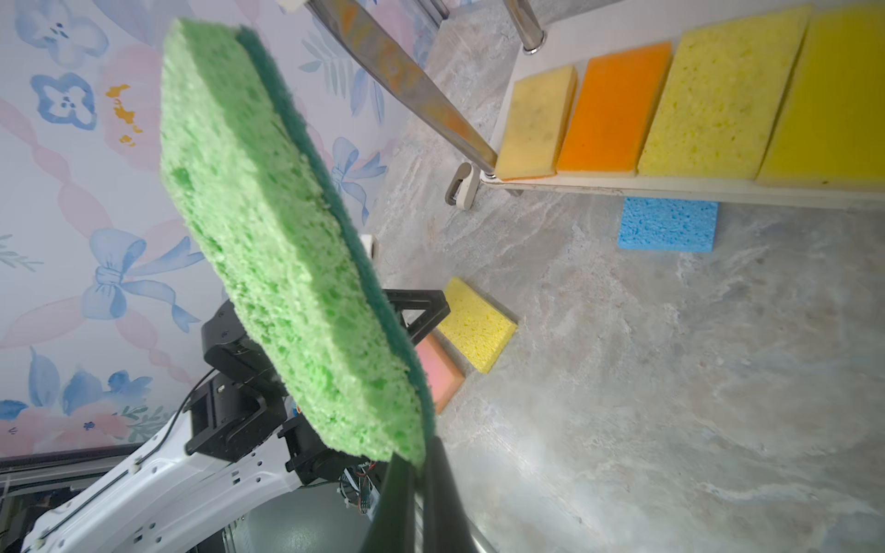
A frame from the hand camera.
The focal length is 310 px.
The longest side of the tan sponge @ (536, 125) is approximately 119 mm.
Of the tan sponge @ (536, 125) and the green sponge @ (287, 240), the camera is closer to the green sponge.
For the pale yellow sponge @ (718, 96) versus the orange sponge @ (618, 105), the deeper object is the orange sponge.
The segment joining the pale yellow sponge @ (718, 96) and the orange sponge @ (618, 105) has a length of 71 mm.
